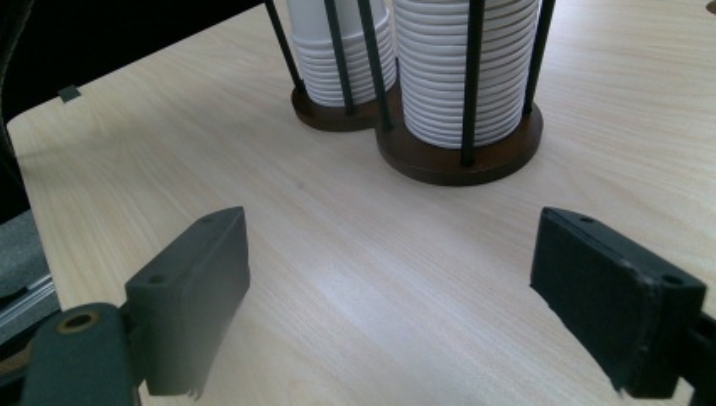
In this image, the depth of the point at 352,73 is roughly 260 millimetres.
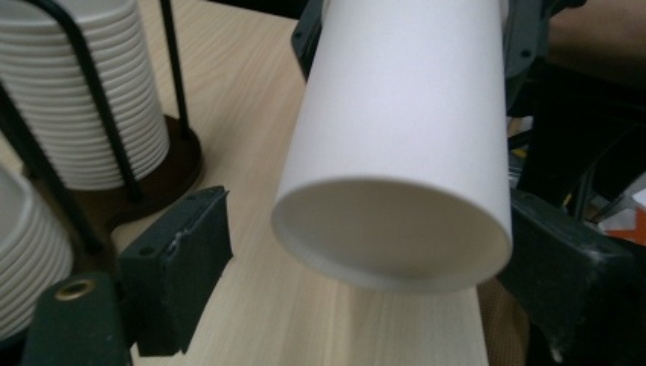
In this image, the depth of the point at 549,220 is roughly 74 millimetres.
